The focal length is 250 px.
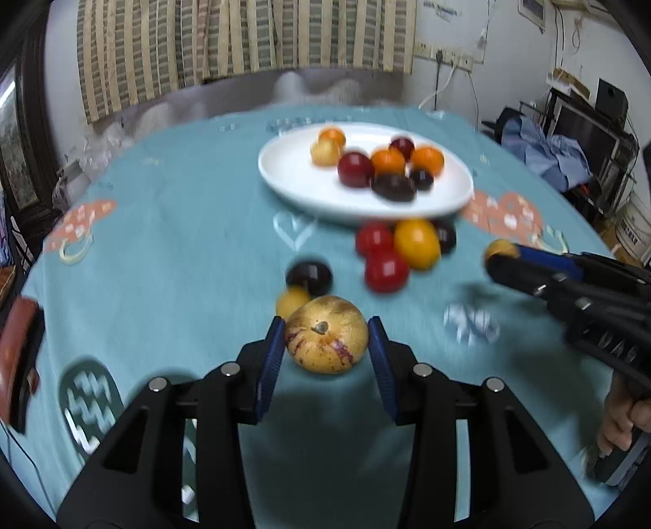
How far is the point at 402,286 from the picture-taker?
16.8 centimetres

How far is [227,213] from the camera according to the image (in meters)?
0.237

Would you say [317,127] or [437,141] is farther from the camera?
[437,141]

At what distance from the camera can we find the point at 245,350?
0.293ft

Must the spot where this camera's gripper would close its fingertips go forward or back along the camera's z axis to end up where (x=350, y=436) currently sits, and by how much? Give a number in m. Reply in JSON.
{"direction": "back", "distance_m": 0.022}

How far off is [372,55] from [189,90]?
749 millimetres

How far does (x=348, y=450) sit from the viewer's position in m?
0.102

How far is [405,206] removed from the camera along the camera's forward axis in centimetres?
24.7

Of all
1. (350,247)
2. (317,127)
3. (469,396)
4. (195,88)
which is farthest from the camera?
(195,88)

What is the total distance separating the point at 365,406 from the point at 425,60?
4.166 feet

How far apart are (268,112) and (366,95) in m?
0.630

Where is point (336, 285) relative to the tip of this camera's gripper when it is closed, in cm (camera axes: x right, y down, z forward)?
(0.8, -1.5, 5.0)

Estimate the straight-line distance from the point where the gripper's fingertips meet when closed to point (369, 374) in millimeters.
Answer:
42

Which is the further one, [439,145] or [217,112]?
[217,112]

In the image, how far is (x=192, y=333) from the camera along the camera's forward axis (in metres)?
0.147

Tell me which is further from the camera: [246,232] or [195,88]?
[195,88]

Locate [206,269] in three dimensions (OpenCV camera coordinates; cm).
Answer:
(-9.7, 0.9, 18.6)

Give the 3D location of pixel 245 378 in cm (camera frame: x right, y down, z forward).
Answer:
(-2.7, 4.0, 7.4)

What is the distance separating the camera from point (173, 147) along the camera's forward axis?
385mm

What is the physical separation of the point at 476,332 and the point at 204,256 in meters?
0.223

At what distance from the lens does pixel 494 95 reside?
906 mm

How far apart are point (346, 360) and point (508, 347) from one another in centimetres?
13.1

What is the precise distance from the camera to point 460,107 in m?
0.965

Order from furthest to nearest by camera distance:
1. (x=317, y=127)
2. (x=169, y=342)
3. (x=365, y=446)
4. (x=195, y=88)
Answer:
(x=195, y=88) > (x=317, y=127) > (x=169, y=342) > (x=365, y=446)

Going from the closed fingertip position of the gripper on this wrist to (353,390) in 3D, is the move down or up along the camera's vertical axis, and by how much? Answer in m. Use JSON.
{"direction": "down", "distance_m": 0.040}

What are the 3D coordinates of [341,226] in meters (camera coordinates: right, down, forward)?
(0.015, -0.029, 0.227)

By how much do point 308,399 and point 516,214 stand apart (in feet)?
1.026
